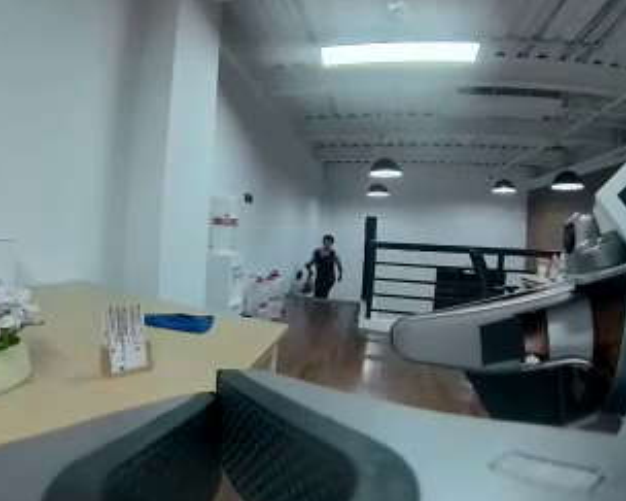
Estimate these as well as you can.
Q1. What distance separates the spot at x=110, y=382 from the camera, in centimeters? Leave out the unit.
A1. 48.0

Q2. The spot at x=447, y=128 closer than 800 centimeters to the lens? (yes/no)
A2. Yes.

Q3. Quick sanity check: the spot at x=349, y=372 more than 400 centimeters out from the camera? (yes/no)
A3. No.

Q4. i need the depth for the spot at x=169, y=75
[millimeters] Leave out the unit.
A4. 1378

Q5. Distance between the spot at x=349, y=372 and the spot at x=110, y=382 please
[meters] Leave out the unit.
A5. 2.177

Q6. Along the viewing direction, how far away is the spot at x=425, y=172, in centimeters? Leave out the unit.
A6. 555.2

